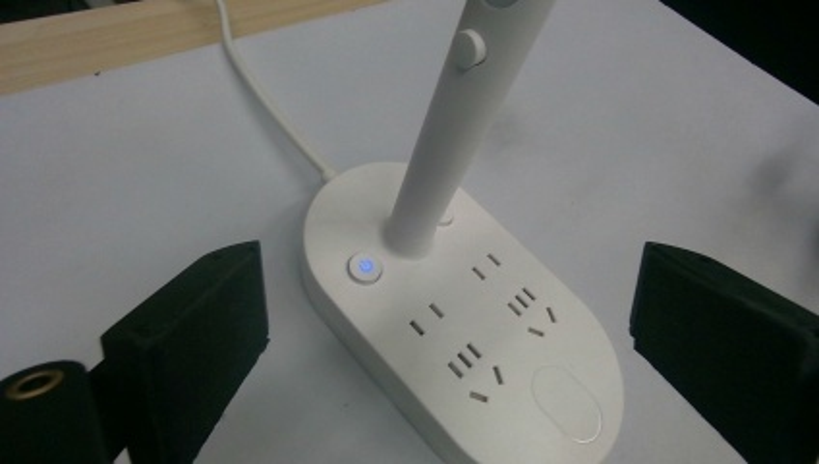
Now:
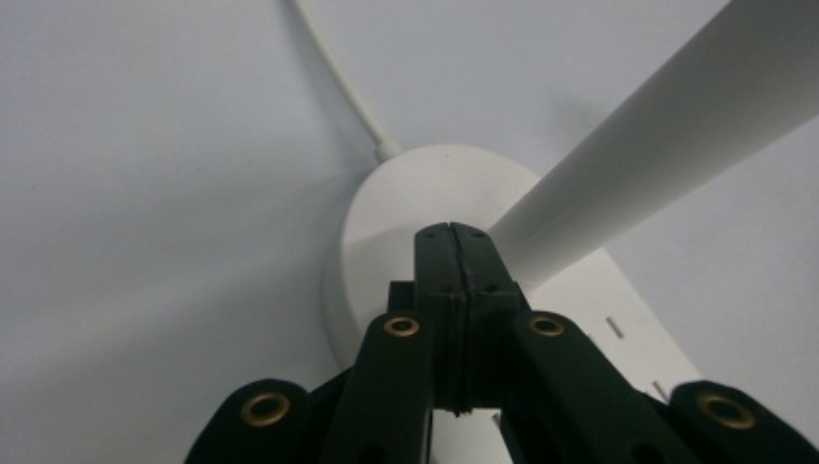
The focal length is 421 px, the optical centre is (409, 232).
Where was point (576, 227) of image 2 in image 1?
[423, 203]
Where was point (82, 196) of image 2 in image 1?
[141, 247]
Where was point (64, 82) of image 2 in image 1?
[110, 178]
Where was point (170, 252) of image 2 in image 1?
hidden
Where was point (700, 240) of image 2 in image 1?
[585, 187]
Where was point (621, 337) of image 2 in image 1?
[498, 265]
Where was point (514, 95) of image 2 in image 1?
[424, 109]
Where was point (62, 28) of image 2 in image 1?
[99, 142]
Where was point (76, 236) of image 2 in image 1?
[144, 272]
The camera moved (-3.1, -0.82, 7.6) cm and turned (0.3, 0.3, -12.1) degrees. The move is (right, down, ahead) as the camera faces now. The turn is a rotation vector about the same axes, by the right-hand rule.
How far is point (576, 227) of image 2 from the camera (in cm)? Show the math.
Same point in image 1: (423, 203)
Lens distortion: small
With the camera's turn undone = (423, 203) rotated by (-0.3, -0.3, 12.1) degrees = (426, 209)
Parallax in x = 426 - 576 = -150 px
Pixels from centre = 426 - 409 = 17 px
Depth = (focal length * move right - pixels from centre * move ahead) / parallax = (421 * (-3.1) - 17 * 7.6) / (-150) = (-1305.1 - 129.2) / (-150) = -1434.3 / (-150) = 9.6 cm
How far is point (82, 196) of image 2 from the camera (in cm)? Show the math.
Same point in image 1: (141, 247)
Lens distortion: small
With the camera's turn undone = (141, 247) rotated by (-0.3, -0.3, 12.1) degrees = (141, 192)
Parallax in x = 141 - 82 = 59 px
Pixels from centre = 141 - 409 = -268 px
Depth = (focal length * move right - pixels from centre * move ahead) / parallax = (421 * (-3.1) - (-268) * 7.6) / 59 = (-1305.1 - (-2036.8)) / 59 = 731.7 / 59 = 12.4 cm
